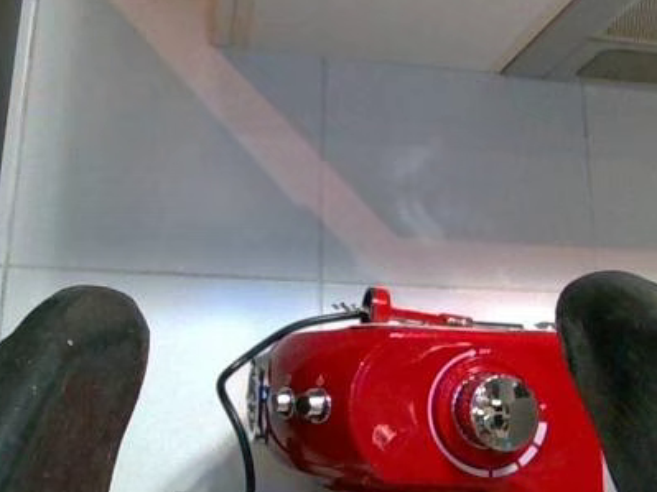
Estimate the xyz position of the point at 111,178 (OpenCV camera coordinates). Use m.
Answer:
(-0.205, -0.064, 0.625)

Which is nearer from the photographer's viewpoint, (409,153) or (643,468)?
(643,468)

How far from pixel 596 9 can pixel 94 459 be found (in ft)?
2.120

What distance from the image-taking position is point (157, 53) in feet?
2.154

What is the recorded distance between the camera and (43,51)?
63.0 centimetres

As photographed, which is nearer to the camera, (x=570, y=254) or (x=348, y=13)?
(x=348, y=13)

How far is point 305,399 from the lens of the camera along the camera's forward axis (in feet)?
1.362

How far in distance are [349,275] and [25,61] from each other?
37.4 centimetres

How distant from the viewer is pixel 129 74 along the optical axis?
0.646m

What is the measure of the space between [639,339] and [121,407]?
66mm

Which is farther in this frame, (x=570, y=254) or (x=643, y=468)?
(x=570, y=254)

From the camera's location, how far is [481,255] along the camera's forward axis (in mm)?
705

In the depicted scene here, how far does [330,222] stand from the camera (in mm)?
675

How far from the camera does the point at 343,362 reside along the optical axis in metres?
0.416

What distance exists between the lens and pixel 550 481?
1.346ft

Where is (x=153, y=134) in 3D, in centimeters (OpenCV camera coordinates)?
(-16.9, -10.9, 64.3)

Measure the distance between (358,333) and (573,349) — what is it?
33.2cm

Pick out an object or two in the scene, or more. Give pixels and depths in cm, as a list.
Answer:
- red coffee machine (440, 422): 39.7 cm
